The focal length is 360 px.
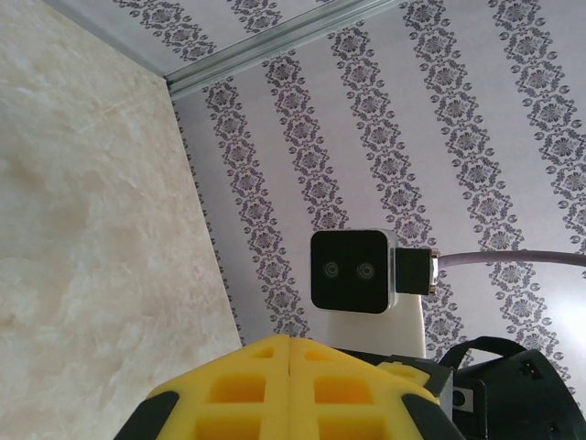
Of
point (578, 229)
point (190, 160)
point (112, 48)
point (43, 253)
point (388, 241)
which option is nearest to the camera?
point (388, 241)

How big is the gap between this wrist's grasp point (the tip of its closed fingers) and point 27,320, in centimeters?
28.4

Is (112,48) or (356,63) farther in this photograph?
(356,63)

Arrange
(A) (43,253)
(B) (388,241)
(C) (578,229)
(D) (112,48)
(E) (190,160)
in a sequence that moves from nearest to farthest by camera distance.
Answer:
(B) (388,241) < (A) (43,253) < (D) (112,48) < (C) (578,229) < (E) (190,160)

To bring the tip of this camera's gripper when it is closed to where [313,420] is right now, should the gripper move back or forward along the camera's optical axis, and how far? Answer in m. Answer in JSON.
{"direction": "back", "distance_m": 0.037}

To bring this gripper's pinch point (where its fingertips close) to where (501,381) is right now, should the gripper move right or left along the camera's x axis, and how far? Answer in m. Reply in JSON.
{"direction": "right", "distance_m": 0.121}

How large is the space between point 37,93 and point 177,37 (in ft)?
1.049

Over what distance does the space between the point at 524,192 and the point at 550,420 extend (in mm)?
518

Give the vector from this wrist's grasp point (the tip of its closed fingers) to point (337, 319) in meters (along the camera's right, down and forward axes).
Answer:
(0.026, 0.017, 0.097)

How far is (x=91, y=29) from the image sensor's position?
1.632ft

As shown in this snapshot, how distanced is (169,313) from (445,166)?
509 mm

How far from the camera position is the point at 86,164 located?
0.398 metres

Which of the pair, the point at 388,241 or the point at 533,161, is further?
the point at 533,161

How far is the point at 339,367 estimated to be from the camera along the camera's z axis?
0.242 ft

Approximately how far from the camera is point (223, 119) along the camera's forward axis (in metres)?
0.721

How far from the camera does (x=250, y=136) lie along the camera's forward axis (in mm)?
709

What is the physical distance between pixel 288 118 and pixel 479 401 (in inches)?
24.12

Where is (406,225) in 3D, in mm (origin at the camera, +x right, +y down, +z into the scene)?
(215, 4, 646)

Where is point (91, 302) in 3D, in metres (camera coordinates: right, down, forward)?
(-0.191, 0.078, 0.348)

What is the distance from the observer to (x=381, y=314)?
181mm

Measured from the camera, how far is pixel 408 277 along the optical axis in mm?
176

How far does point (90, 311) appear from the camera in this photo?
34.4cm

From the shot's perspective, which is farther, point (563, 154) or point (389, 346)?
point (563, 154)

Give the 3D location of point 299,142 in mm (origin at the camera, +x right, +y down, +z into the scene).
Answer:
(25, -153, 688)

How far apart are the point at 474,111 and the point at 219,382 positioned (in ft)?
2.238

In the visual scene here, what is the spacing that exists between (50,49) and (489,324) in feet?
2.461

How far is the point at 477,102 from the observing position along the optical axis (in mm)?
617
